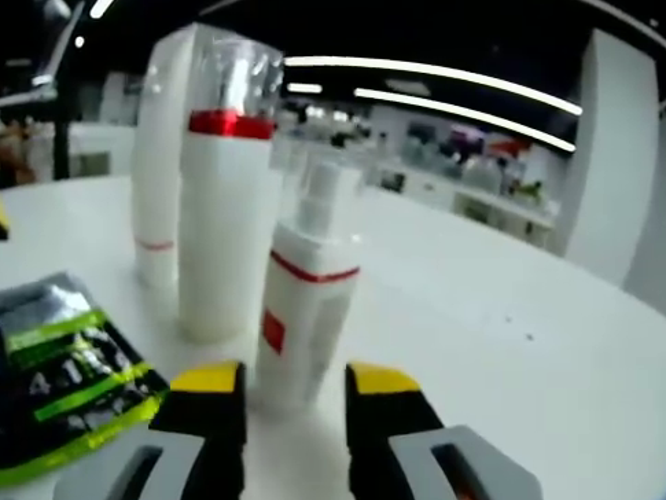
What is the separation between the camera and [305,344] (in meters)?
0.111

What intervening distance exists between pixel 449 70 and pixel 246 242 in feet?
15.620

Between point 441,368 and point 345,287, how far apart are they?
0.126m

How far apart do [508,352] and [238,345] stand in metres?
0.221

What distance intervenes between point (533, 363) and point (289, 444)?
0.217 meters

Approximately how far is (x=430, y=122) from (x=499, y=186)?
6.798ft

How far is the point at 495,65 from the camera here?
3.035m

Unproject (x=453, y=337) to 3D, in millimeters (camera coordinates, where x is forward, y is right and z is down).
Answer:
(224, 103, 73)

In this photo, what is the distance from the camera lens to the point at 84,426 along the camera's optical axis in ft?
0.248

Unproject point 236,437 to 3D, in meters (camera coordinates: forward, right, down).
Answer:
(0.065, -0.024, 0.052)

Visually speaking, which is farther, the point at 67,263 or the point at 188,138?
the point at 67,263

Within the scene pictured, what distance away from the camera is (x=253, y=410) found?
127 millimetres

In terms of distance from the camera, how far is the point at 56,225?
0.230m

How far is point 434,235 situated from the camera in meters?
0.513

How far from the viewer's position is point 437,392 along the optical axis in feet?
0.534

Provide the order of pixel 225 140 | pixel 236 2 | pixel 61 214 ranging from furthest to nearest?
pixel 236 2 → pixel 61 214 → pixel 225 140

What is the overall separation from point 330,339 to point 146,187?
166 millimetres

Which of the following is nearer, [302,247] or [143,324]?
[302,247]

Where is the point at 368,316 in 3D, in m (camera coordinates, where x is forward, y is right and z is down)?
(0.231, 0.029, 0.054)

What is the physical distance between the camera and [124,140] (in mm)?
1561

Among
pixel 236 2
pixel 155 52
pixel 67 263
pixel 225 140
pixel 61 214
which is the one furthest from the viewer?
pixel 236 2

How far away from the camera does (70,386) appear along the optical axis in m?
0.088

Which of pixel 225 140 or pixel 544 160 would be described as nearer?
pixel 225 140
